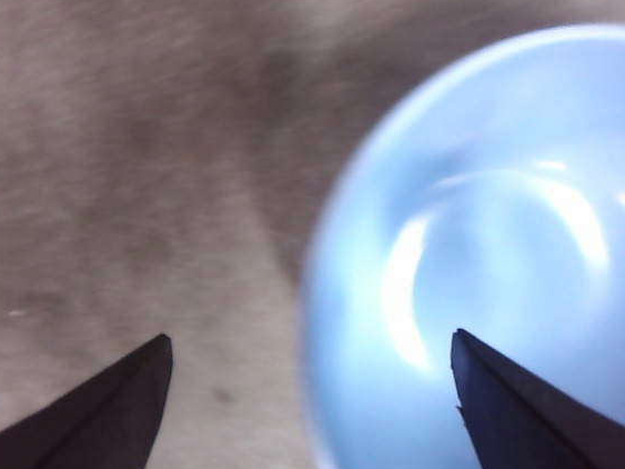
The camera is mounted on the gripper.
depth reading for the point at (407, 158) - 124 mm
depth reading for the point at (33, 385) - 150 mm
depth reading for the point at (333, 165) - 157 mm
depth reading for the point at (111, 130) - 147 mm
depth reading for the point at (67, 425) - 83 mm
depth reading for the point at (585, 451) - 73 mm
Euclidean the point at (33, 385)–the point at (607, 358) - 172 mm
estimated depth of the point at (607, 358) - 156 mm
